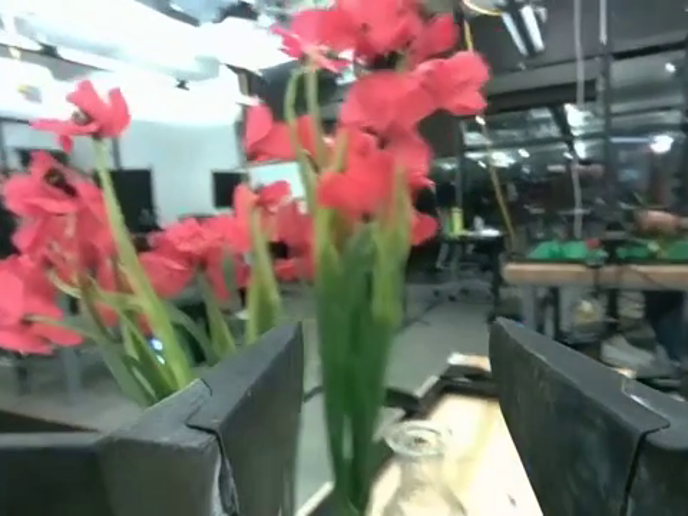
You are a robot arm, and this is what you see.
### what depth is the stems located at column 353, row 344 at
0.5 ft

### Which is at less depth: point column 260, row 403 or point column 158, row 102?
point column 260, row 403

### how far away is point column 371, row 25 from the camera in this shot
0.5 ft

### Tell which is farther away: point column 169, row 85 or point column 612, row 311.
point column 169, row 85

### nearer the camera? point column 185, row 162 or point column 642, row 273
point column 642, row 273

### Please compute the straight-line distance between point column 260, row 403 and the stems located at column 353, row 344.
0.3 ft

### What's the as-the-crow-flies distance from point column 371, row 25 to point column 185, row 162?
15.1 ft

### So how far is point column 612, row 311 from point column 158, row 102?
13.5 ft

